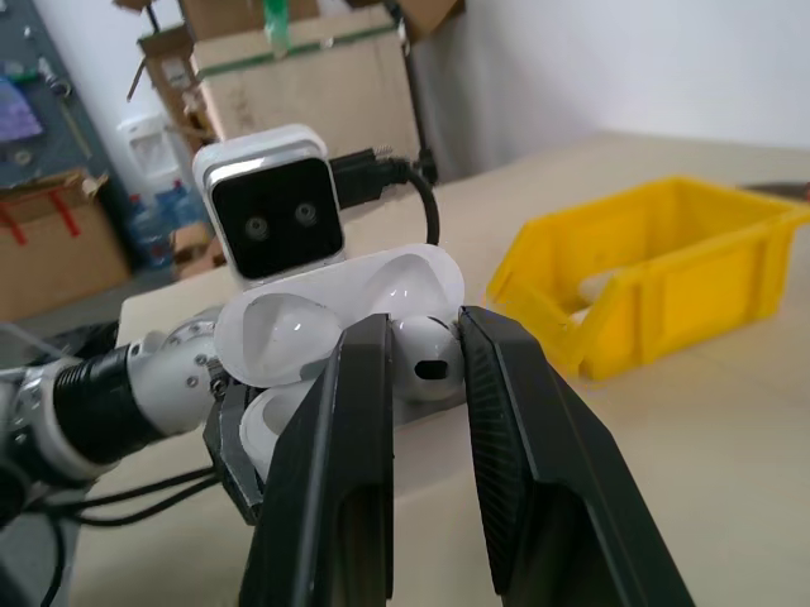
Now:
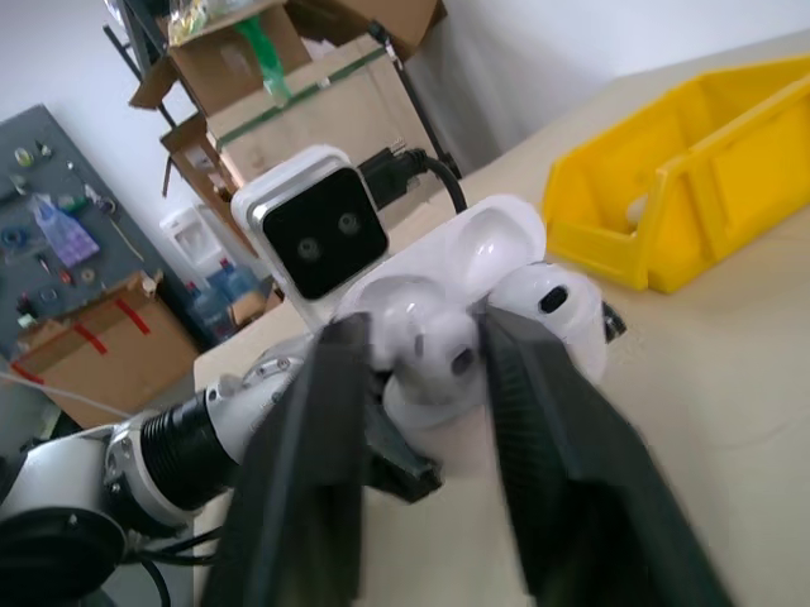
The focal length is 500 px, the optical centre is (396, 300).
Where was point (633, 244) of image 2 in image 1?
[576, 332]
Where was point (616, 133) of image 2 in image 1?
[591, 210]
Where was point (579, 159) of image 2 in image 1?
[550, 226]
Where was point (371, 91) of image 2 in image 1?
[372, 65]
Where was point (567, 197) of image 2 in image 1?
[530, 259]
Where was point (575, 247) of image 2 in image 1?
[523, 310]
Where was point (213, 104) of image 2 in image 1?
[204, 29]
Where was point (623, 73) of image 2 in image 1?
[614, 128]
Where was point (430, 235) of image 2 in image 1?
moved
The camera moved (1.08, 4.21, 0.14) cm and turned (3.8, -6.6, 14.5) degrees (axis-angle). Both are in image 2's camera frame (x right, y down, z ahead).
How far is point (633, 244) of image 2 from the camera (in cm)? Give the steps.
In image 1: (576, 332)
Lens distortion: small
Corrected for the turn = (576, 332) rotated by (-3.8, 6.6, -14.5) degrees = (651, 311)
Disparity in y = 311 - 244 = 67 px
Pixels from centre = 311 - 300 = 11 px
Depth = (focal length × move down - pixels from centre × move ahead) / disparity = (500 × 4.21 - 11 × 0.14) / 67 = (2105 - 1.54) / 67 = 2103.46 / 67 = 31.4 cm
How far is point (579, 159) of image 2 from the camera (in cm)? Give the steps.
In image 1: (550, 226)
Lens distortion: small
Corrected for the turn = (550, 226) rotated by (-3.8, 6.6, -14.5) degrees = (593, 212)
Disparity in y = 212 - 159 = 53 px
Pixels from centre = 212 - 300 = -88 px
Depth = (focal length × move down - pixels from centre × move ahead) / disparity = (500 × 4.21 - (-88) × 0.14) / 53 = (2105 - (-12.32)) / 53 = 2117.32 / 53 = 39.9 cm
